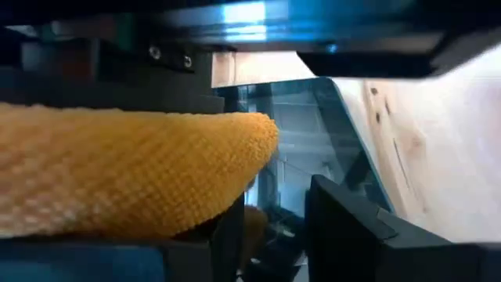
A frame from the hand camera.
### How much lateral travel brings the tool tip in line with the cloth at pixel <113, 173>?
38 millimeters to the left to line up with the cloth at pixel <113, 173>.

